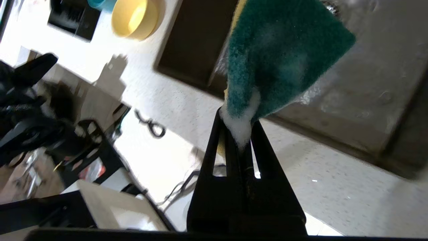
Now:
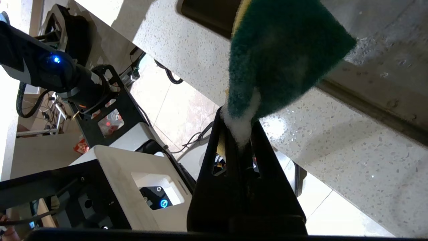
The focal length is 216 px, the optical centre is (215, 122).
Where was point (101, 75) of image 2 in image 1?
[84, 128]
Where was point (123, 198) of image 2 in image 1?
[102, 224]
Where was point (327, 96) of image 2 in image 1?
[273, 124]
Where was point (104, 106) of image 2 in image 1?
[85, 157]
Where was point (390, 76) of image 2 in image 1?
[330, 110]
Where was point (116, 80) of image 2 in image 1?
[99, 132]
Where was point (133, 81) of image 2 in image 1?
[115, 139]
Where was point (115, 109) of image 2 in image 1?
[98, 158]
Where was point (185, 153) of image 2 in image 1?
[168, 207]
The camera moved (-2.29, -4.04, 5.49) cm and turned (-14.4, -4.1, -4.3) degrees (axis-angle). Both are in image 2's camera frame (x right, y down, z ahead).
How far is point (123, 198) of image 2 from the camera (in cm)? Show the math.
In image 1: (102, 224)
Lens distortion: small
With the camera's turn undone = (102, 224) rotated by (14.4, 4.1, 4.3) degrees = (124, 154)
Shift in y = 154 - 198 = -44 px
Pixels from centre = 154 - 122 = 32 px
Depth = (focal length · move down - pixels from centre · move ahead) / shift = (216 · (-4.04) - 32 · 5.49) / (-44) = (-872.64 - 175.68) / (-44) = -1048.32 / (-44) = 23.8 cm
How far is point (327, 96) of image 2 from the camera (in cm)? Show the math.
In image 1: (273, 124)
Lens distortion: small
With the camera's turn undone = (273, 124) rotated by (14.4, 4.1, 4.3) degrees = (294, 73)
Shift in x = 294 - 327 = -33 px
Pixels from centre = 294 - 215 = 79 px
Depth = (focal length · move right - pixels from centre · move ahead) / shift = (216 · (-2.29) - 79 · 5.49) / (-33) = (-494.64 - 433.71) / (-33) = -928.35 / (-33) = 28.1 cm
